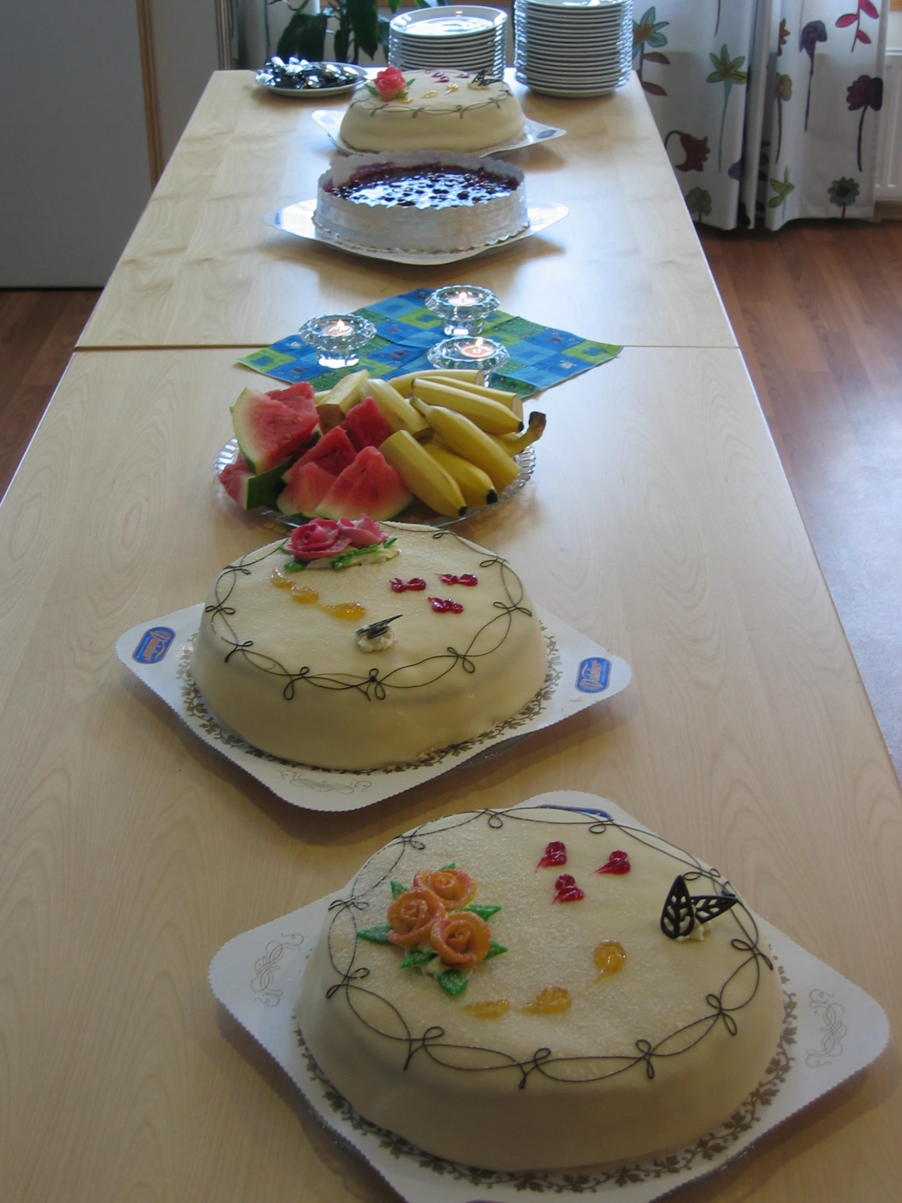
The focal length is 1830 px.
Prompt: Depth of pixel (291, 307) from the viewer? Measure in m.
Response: 2.05 m

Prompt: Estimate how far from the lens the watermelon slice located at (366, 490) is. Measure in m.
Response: 1.61 m

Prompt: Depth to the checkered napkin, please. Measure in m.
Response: 1.97 m

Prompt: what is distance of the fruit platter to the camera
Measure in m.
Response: 1.65 m

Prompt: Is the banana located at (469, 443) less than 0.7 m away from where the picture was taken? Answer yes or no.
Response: No

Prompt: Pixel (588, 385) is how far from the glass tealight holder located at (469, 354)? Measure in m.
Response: 0.13 m

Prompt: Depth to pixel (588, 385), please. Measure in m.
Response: 1.88 m

